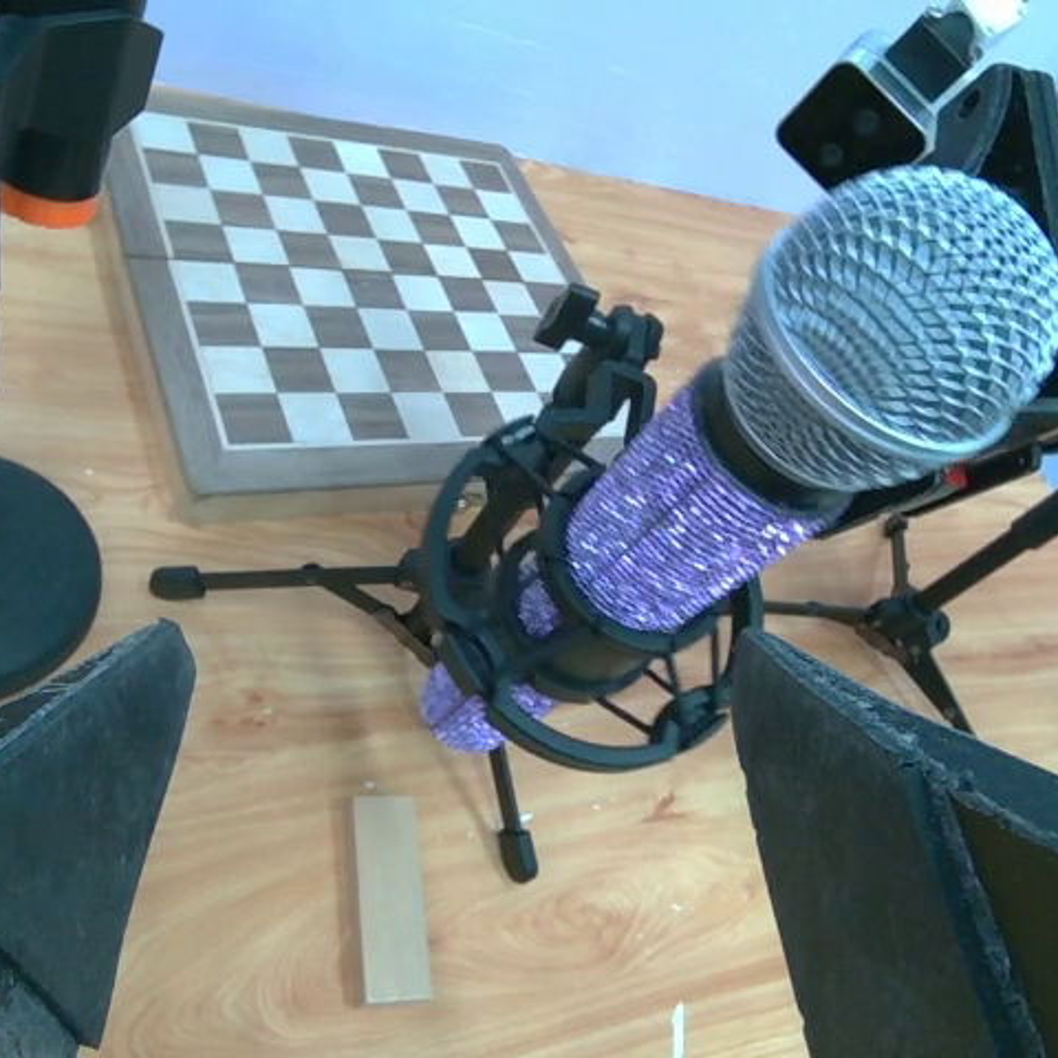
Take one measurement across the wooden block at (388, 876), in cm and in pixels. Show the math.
Actual size ≈ 7.4 cm
Opposite edges: (382, 797), (399, 1001)
Size in pixels = √((399 − 382)² + (1001 − 797)²) = 205 px
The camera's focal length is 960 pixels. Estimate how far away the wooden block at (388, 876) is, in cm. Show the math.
Distance = focal length × actual size ÷ size in pixels = 960 × 7.4 ÷ 205 = 34.7 cm
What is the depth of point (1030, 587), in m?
0.678
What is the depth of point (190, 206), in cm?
50.8
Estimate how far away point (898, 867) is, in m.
0.092
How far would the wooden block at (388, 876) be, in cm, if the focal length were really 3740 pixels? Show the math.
Distance = focal length × actual size ÷ size in pixels = 3740 × 7.4 ÷ 205 = 135.0 cm
